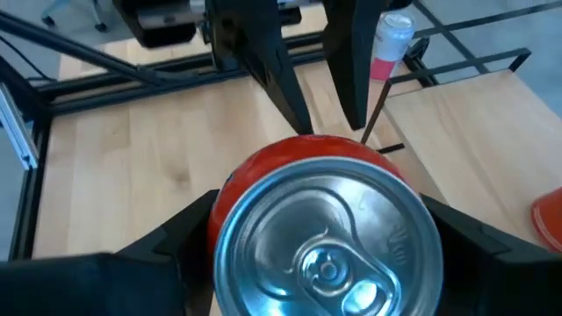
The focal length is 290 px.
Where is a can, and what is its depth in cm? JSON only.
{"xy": [327, 246], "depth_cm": 6.9}
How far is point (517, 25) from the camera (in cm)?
212.3
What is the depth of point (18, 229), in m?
0.420
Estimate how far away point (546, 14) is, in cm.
220.5
